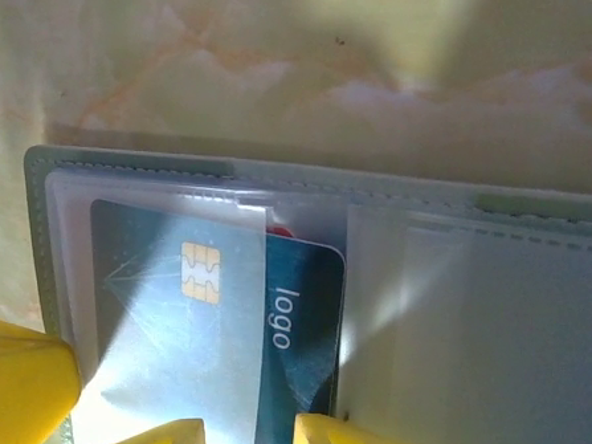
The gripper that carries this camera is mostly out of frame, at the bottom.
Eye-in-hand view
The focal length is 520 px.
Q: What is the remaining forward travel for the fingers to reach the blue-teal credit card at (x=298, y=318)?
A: 5mm.
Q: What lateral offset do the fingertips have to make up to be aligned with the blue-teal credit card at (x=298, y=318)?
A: 8mm to the right.
